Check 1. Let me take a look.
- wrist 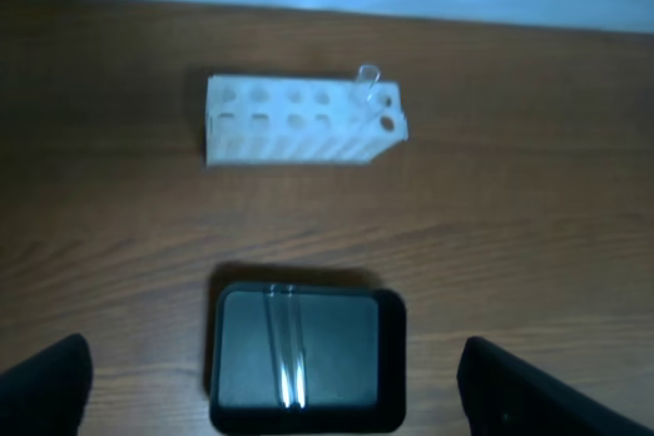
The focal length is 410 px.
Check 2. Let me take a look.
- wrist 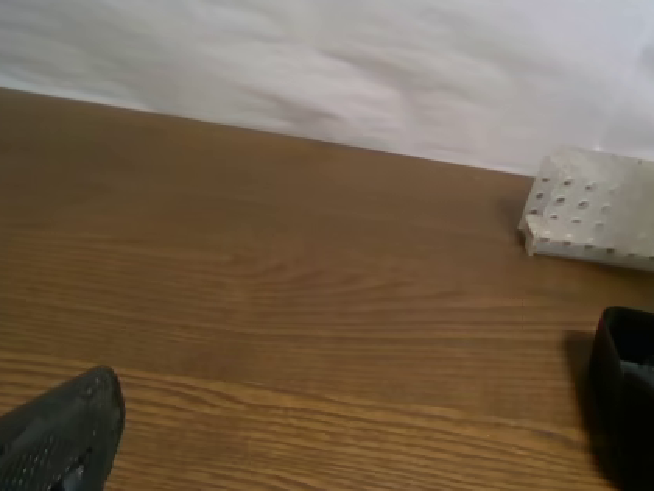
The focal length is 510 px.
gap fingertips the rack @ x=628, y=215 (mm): 443
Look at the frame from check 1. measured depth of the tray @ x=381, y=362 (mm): 417
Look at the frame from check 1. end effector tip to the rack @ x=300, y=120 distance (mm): 289
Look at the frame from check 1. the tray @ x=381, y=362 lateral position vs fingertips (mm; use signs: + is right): +97
